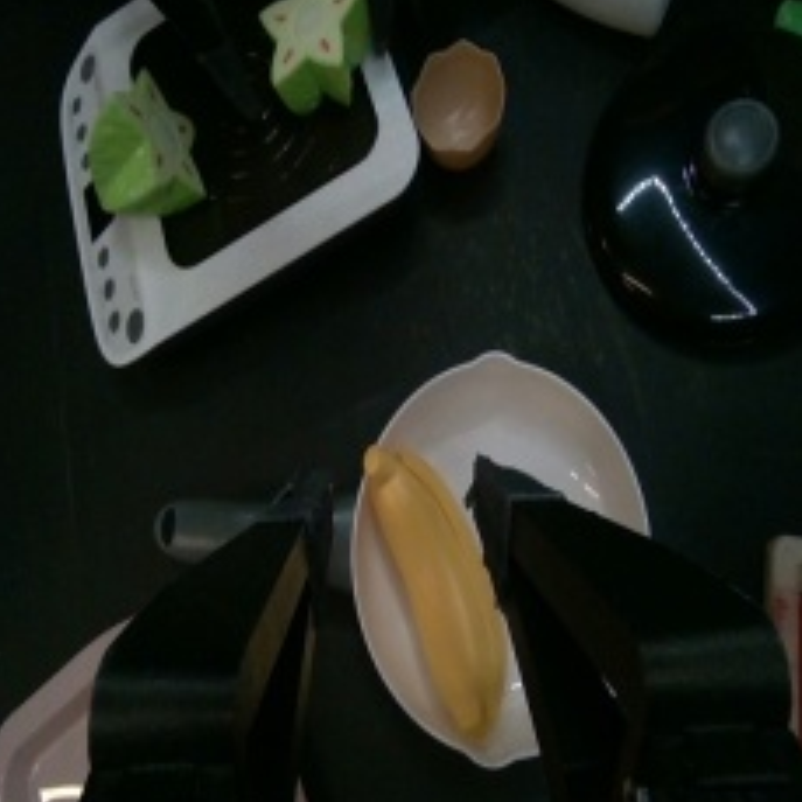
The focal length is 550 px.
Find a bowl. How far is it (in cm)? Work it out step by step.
Position in the image: (460, 89)
Endpoints: (415, 105), (502, 105)
Apparent size = 502 − 415 = 87 px
Physical size ≈ 4.3 cm
Depth = focal length × physical size ÷ apparent size = 550 × 4.3 ÷ 87 = 27.2 cm
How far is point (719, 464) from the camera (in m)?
0.238
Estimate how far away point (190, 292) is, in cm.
27.5
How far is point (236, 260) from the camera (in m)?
0.272
